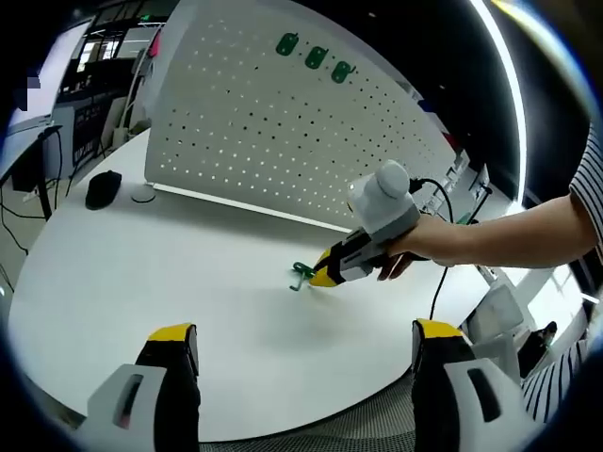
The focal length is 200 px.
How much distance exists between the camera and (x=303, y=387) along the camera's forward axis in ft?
0.561

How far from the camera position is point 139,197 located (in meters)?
0.259

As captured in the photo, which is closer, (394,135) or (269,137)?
(269,137)

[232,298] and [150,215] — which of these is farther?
[150,215]

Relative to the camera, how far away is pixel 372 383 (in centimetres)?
20.1

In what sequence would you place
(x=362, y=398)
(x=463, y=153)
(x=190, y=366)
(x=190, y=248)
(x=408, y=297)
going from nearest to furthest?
(x=190, y=366) < (x=362, y=398) < (x=190, y=248) < (x=408, y=297) < (x=463, y=153)

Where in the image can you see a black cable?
(434,298)

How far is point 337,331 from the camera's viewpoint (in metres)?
0.256

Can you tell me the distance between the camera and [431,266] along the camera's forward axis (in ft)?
2.154

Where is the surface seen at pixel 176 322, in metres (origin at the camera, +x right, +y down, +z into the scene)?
(-0.135, 0.096, 0.165)

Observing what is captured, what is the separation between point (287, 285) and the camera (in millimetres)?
287

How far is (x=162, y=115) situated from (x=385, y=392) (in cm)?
54.3

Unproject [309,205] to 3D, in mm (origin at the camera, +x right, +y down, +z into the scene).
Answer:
(14, -57, 431)

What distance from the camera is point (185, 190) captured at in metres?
0.336

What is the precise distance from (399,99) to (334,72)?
6.12 inches

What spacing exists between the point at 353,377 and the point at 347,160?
0.379m

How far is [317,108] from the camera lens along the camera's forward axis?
0.972 ft

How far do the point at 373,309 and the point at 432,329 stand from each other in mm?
264

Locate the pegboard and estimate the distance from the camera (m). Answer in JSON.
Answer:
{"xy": [283, 141], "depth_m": 0.323}
